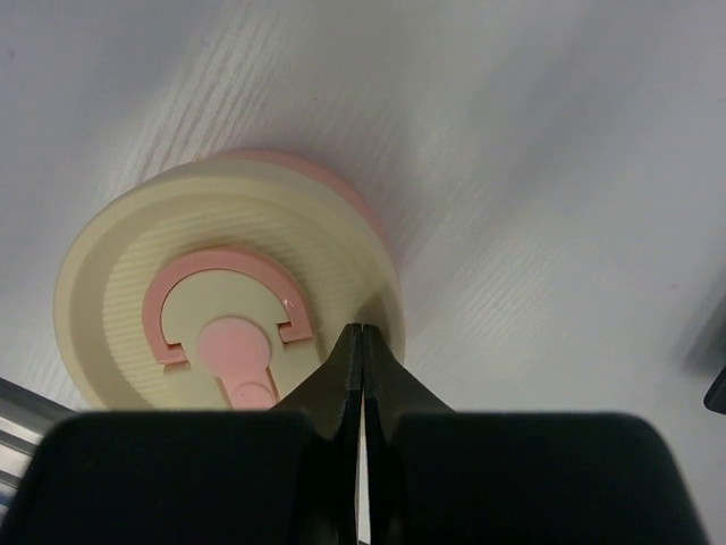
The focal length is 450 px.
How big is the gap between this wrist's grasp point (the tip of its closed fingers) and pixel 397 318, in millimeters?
14

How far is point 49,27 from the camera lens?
0.537 feet

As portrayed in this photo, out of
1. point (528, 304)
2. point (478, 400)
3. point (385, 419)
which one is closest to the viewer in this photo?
point (385, 419)

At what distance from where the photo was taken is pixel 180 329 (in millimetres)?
145

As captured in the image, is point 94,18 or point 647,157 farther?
point 647,157

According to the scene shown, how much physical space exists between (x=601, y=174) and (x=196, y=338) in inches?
6.89

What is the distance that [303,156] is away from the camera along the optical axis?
18.4cm

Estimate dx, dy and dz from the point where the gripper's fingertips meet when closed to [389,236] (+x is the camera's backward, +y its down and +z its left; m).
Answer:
(-0.050, -0.037, -0.012)

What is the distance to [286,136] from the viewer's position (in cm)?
18.1

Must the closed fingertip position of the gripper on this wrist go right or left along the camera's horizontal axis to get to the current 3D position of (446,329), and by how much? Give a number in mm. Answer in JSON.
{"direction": "right", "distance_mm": 41}

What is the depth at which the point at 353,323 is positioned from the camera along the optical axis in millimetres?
147

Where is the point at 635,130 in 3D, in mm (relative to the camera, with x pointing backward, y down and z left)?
(-182, -61, -111)

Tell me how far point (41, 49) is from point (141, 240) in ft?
0.316

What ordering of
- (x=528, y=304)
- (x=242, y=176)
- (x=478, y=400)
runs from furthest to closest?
(x=478, y=400), (x=528, y=304), (x=242, y=176)

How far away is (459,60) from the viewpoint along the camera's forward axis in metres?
0.171

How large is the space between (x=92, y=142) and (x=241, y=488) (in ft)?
0.640

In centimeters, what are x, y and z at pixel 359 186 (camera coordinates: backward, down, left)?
(-19.0, -3.9, 0.4)

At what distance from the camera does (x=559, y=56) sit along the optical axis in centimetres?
17.0

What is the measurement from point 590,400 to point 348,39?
0.214 m

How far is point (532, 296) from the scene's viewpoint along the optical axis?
0.697 feet

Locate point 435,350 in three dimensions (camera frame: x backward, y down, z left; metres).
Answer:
(-0.223, 0.037, -0.034)

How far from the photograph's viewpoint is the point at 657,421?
0.245 meters

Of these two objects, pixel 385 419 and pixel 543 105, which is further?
pixel 543 105

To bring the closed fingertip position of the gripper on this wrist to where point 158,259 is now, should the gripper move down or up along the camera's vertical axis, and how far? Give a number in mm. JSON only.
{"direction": "up", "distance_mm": 25}

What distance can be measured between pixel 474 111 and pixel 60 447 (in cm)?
17.8

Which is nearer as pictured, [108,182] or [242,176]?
[242,176]

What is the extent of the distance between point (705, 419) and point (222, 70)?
0.988ft
